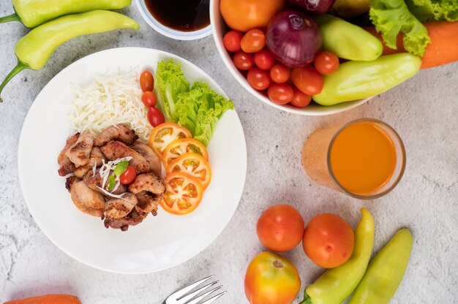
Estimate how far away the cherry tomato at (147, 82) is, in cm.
69.9
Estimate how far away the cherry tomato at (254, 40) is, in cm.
58.4
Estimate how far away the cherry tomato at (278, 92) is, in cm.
59.5
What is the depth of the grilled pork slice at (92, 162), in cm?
68.1
